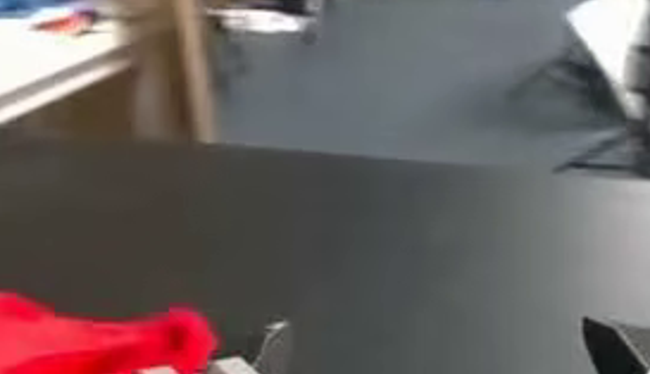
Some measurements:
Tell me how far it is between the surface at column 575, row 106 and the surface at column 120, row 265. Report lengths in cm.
299.1
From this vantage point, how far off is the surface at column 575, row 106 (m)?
3.230
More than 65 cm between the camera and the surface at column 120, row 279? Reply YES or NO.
NO
